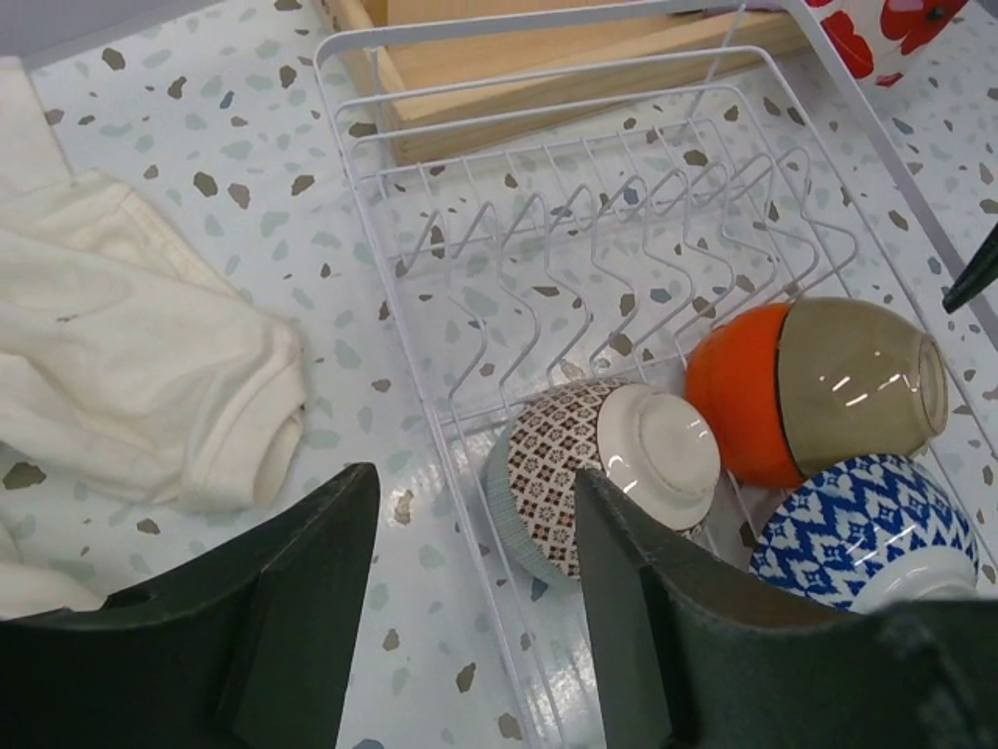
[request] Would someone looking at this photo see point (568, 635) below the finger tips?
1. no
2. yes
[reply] 2
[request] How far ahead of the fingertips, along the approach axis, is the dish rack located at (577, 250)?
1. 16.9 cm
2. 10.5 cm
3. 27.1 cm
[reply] 3
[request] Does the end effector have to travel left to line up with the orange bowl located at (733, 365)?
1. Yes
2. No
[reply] 2
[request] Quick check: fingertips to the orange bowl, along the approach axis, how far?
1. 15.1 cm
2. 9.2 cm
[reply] 1
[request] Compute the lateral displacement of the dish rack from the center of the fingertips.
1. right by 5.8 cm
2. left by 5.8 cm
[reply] 1
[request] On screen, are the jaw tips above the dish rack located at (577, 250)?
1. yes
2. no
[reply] 2
